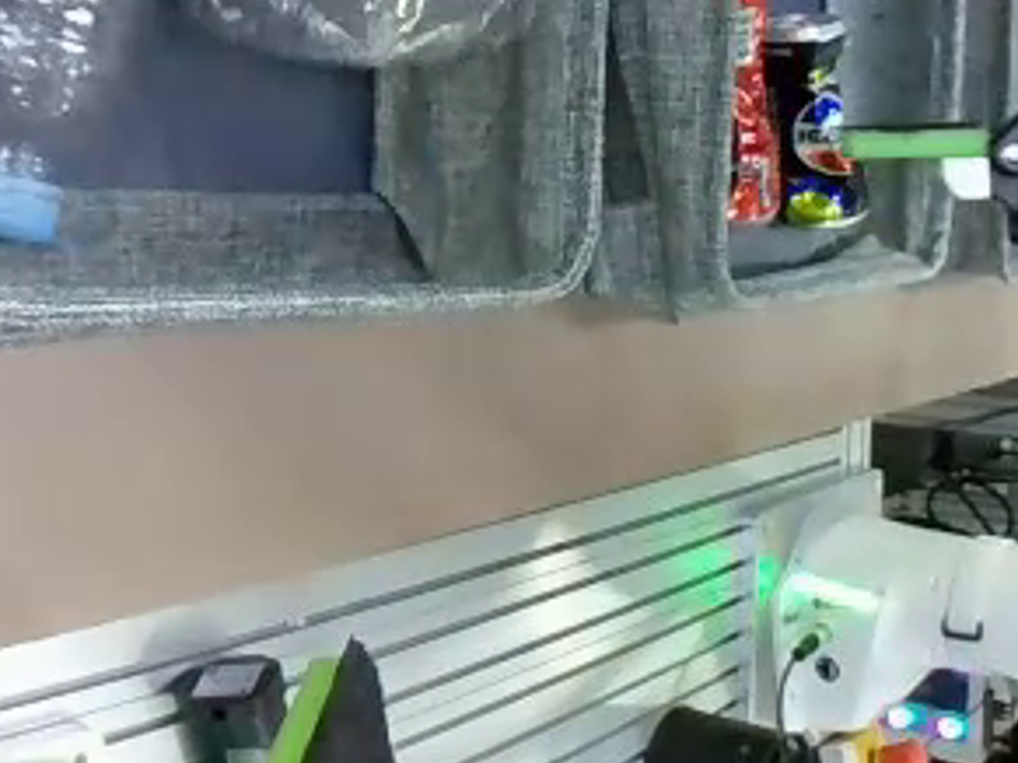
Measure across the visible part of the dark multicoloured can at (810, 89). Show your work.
Real size ~ 11.4 cm
Edge pixels: (802, 16), (827, 225)
Size in pixels = sqrt((827 - 802)**2 + (225 - 16)**2) = 210 px
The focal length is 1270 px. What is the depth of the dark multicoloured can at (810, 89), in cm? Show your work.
Distance = focal length * real size / size in pixels = 1270 * 11.4 / 210 = 68.9 cm
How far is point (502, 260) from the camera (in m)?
0.46
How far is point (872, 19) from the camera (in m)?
0.76
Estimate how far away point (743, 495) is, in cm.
101.0
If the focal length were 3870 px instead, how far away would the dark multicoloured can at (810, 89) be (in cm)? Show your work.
Distance = focal length * real size / size in pixels = 3870 * 11.4 / 210 = 210.1 cm
